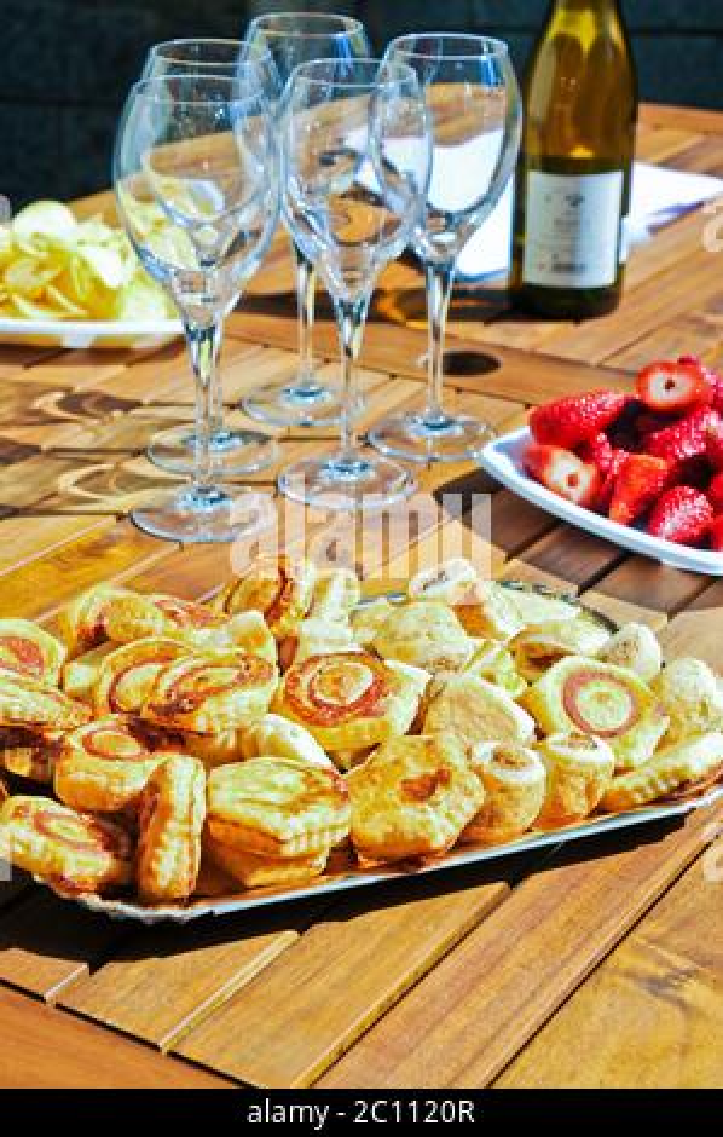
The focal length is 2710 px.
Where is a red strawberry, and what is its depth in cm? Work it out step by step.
Location: (576, 417)
Edges: (533, 431), (627, 400)
Size in pixels = sqrt((627 - 533)**2 + (431 - 400)**2) = 99 px
Physical size ~ 4.6 cm
Depth = focal length * physical size / size in pixels = 2710 * 4.6 / 99 = 125.9 cm
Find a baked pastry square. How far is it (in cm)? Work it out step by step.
Location: (351, 697)
Edges: (276, 697), (419, 700)
Size in pixels = sqrt((419 - 276)**2 + (700 - 697)**2) = 143 px
Physical size ~ 5.0 cm
Depth = focal length * physical size / size in pixels = 2710 * 5.0 / 143 = 94.8 cm
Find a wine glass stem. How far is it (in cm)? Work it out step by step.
Location: (204, 397)
Edges: (204, 494), (213, 318)
Size in pixels = sqrt((213 - 204)**2 + (494 - 318)**2) = 176 px
Physical size ~ 7.8 cm
Depth = focal length * physical size / size in pixels = 2710 * 7.8 / 176 = 120.1 cm
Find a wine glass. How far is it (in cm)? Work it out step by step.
Location: (197, 247)
Edges: (197, 78), (206, 538)
Size in pixels = sqrt((206 - 197)**2 + (538 - 78)**2) = 460 px
Physical size ~ 19.6 cm
Depth = focal length * physical size / size in pixels = 2710 * 19.6 / 460 = 115.5 cm
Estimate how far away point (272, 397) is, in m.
1.354
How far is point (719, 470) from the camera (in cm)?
120.6
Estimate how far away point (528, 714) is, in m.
0.947
